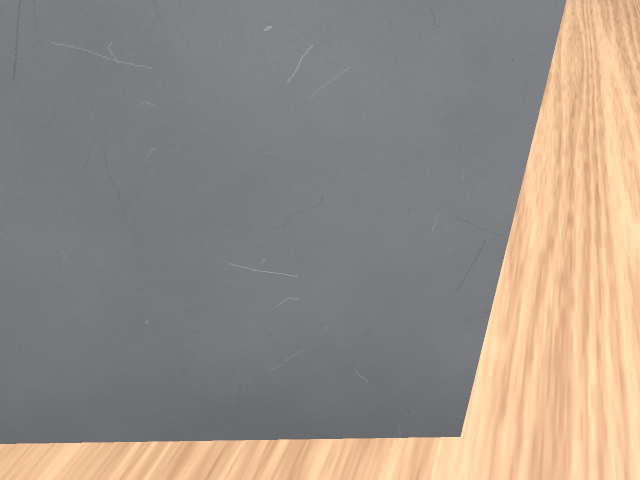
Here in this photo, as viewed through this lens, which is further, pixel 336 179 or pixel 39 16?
pixel 336 179

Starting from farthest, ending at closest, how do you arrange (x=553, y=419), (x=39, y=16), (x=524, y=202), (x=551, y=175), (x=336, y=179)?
1. (x=551, y=175)
2. (x=524, y=202)
3. (x=553, y=419)
4. (x=336, y=179)
5. (x=39, y=16)

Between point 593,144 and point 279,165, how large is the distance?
31.6 centimetres

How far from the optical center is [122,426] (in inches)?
7.56

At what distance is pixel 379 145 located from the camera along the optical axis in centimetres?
14.8

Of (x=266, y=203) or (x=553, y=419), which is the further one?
(x=553, y=419)

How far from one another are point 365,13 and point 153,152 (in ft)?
0.181

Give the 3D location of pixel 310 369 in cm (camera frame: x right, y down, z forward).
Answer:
(-0.3, 3.7, 18.4)

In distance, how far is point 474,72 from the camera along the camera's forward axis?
0.460ft

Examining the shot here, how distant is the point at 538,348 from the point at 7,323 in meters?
0.178

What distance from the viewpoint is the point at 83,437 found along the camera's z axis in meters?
0.194

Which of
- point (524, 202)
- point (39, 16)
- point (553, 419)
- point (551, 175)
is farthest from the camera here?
point (551, 175)

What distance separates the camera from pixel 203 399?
0.188 metres

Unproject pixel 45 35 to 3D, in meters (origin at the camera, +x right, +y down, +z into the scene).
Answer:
(-0.055, -0.041, 0.131)

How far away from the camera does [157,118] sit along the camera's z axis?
0.464 ft

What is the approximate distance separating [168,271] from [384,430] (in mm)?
85

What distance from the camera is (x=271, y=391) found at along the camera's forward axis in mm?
188

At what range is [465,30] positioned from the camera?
0.135m

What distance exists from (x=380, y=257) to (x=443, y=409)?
0.199ft

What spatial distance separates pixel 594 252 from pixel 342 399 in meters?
0.166

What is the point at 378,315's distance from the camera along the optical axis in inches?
6.89

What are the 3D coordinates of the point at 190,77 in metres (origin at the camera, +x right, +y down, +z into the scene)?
(-0.027, -0.034, 0.137)
